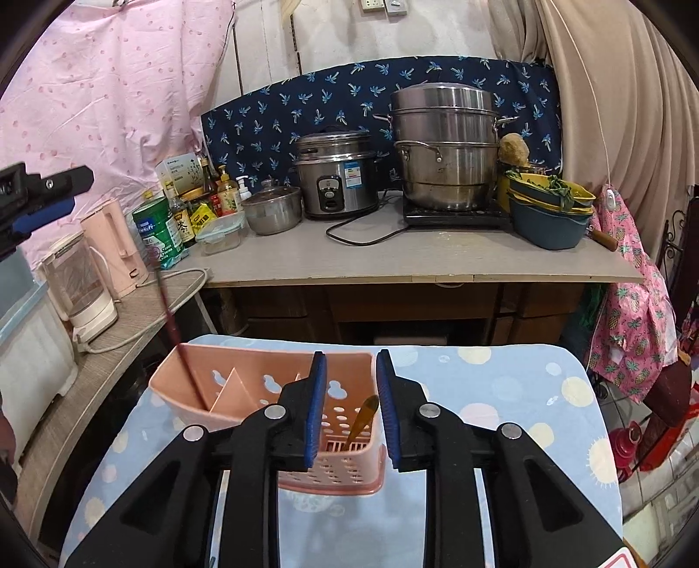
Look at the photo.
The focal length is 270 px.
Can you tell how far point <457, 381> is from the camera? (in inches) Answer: 12.2
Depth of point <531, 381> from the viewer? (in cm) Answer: 28.0
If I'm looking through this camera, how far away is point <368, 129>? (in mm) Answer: 848
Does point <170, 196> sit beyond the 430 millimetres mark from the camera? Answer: yes
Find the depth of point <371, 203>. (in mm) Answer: 796
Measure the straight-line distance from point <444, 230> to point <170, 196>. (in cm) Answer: 86.8
